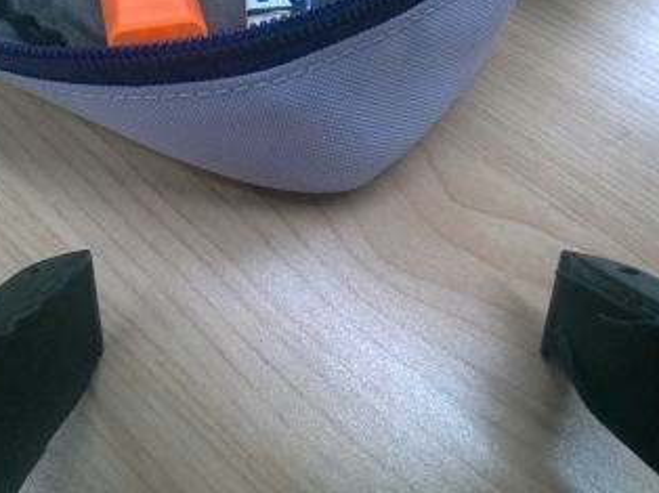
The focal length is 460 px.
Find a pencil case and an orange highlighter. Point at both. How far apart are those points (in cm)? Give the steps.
Pencil case: at (288, 101), depth ≈ 8.5 cm
Orange highlighter: at (145, 15), depth ≈ 10.6 cm
Offset in the image plane ≈ 4.3 cm
Depth offset = 10.6 - 8.5 = 2.1 cm
Total distance = √(offset in the image plane² + depth offset²) = √(4.3² + 2.1²) = 4.8 cm
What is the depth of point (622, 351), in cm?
6.9
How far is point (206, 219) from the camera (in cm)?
11.0
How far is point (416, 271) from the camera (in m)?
0.104
